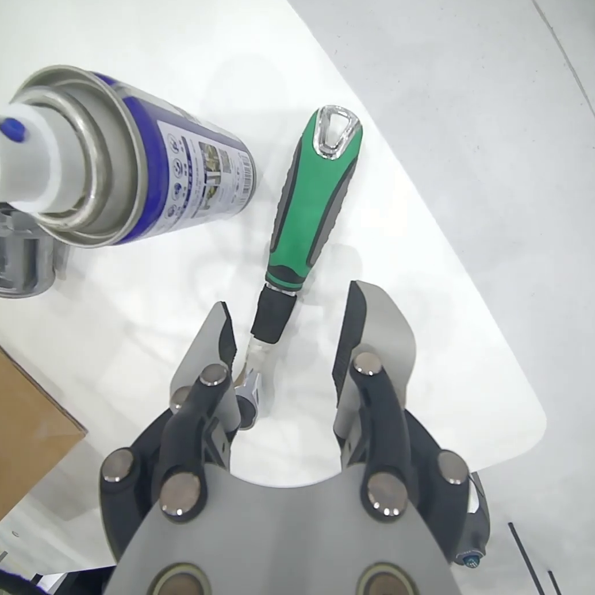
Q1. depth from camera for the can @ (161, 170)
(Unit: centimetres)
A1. I'd estimate 7.4 cm.

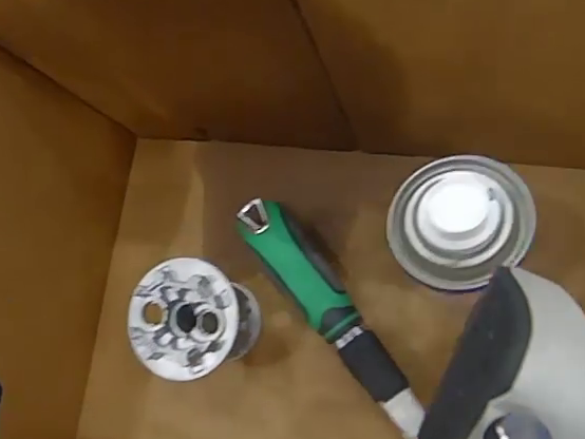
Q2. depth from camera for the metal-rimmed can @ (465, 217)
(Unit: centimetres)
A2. I'd estimate 14.6 cm.

